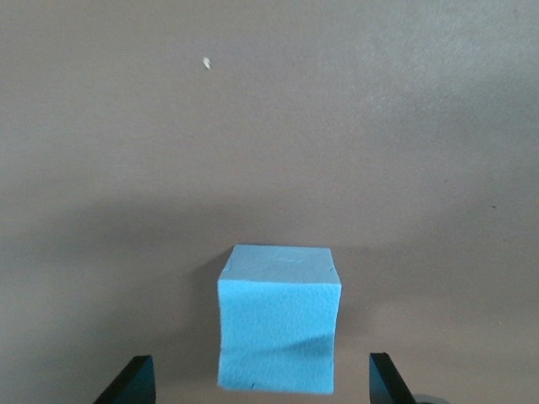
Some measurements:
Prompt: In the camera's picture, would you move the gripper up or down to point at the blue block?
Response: Move the hand up.

